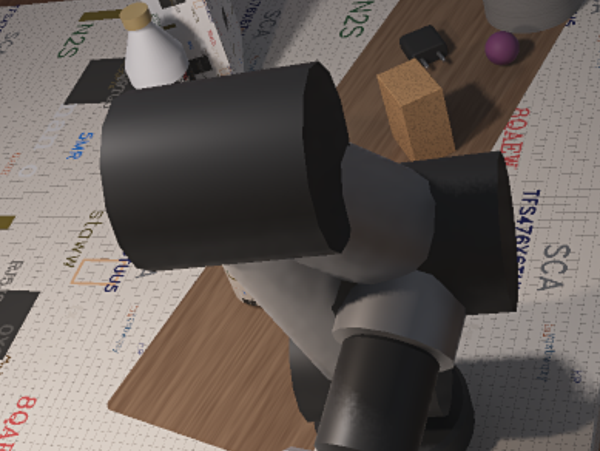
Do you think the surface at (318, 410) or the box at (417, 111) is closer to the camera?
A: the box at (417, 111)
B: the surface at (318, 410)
B

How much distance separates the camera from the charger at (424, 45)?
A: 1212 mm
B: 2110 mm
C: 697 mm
A

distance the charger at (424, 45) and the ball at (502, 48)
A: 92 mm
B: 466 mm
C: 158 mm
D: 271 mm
A

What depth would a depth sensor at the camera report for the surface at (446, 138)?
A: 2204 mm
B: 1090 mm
B

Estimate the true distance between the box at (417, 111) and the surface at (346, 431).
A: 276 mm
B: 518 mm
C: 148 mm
B

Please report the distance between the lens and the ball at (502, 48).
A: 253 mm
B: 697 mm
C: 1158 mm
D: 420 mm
C

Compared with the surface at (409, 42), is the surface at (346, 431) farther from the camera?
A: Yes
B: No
B

